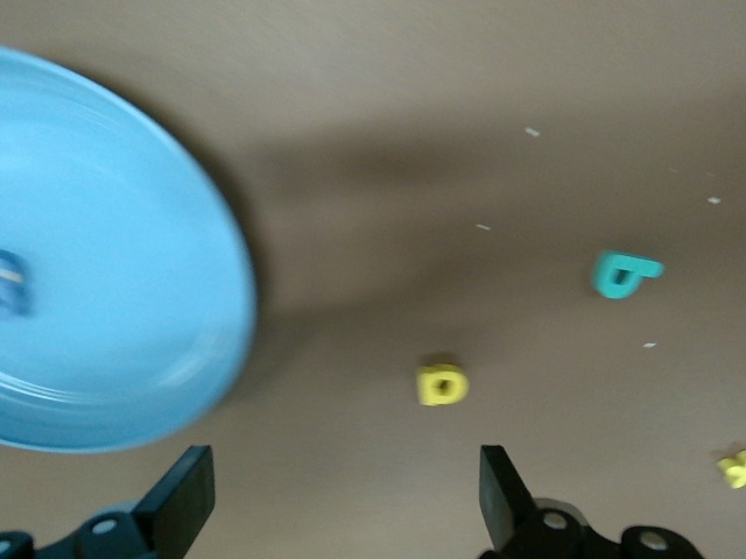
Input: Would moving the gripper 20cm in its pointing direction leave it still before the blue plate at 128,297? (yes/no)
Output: no
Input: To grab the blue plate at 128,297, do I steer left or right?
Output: From what I can see, left.
